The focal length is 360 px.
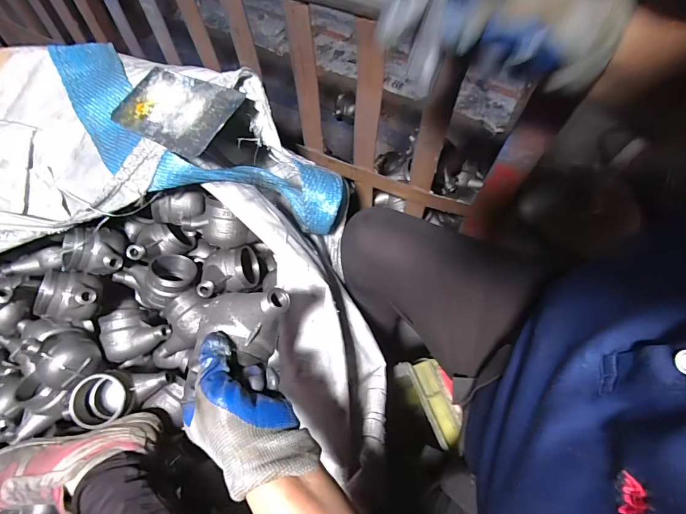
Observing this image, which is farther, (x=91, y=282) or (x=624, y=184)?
(x=624, y=184)

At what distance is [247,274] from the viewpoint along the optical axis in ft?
2.120

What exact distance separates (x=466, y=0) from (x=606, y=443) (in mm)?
269

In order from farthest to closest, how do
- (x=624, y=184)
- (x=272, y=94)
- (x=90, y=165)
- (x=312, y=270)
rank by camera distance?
(x=272, y=94), (x=624, y=184), (x=90, y=165), (x=312, y=270)

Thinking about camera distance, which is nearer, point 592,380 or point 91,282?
point 592,380

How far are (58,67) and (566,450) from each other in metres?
0.809

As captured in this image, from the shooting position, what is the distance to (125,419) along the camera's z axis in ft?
1.726

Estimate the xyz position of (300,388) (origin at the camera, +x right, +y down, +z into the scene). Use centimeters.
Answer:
(-5.2, 16.2, 43.9)

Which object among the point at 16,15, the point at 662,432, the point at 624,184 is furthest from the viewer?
the point at 624,184

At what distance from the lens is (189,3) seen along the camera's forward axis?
0.508 meters

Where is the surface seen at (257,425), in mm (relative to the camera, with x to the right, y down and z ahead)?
(-65, 127, 268)

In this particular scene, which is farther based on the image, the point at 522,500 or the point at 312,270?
the point at 312,270

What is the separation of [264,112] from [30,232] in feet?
1.370

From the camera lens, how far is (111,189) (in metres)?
0.532

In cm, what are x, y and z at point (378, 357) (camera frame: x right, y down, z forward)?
(5.0, 14.1, 50.0)

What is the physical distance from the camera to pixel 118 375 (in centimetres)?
56.3

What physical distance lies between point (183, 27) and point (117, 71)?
0.441ft

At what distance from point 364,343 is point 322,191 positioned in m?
0.231

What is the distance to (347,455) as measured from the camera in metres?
0.403

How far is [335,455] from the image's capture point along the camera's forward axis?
0.400m

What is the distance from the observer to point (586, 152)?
134.0 centimetres

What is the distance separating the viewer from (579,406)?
20.9 cm

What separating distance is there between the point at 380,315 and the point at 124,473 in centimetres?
41.0
